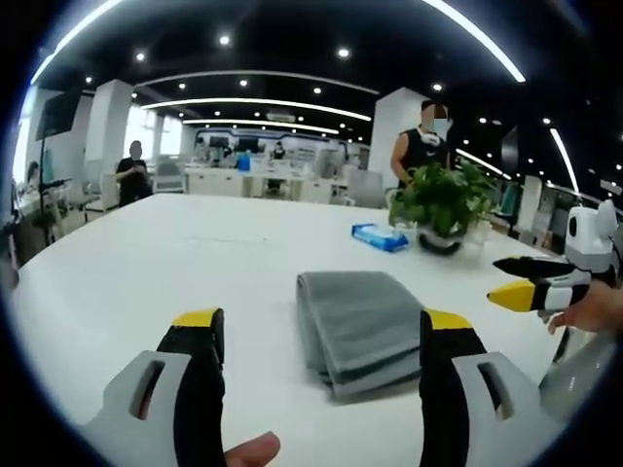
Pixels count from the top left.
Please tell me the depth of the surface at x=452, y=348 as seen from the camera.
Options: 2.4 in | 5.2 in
2.4 in
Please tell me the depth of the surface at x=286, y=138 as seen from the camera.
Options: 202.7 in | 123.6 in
202.7 in
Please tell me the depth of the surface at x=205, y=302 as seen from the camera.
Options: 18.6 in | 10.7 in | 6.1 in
10.7 in
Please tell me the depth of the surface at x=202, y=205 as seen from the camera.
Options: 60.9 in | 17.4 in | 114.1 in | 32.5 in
32.5 in
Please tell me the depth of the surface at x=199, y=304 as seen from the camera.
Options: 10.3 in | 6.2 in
10.3 in
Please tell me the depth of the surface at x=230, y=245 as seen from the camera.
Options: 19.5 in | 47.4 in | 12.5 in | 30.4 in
19.5 in
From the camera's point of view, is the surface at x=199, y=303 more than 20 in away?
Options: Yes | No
No
